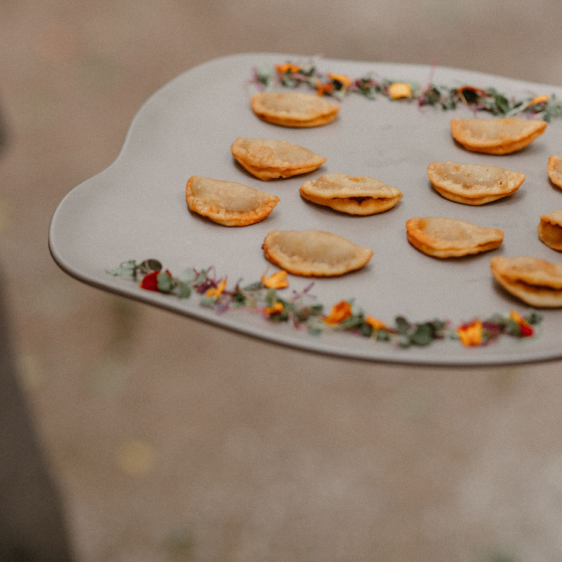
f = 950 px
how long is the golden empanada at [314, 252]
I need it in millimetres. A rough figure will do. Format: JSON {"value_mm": 69}
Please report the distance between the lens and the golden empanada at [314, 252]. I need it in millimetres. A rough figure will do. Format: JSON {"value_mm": 603}
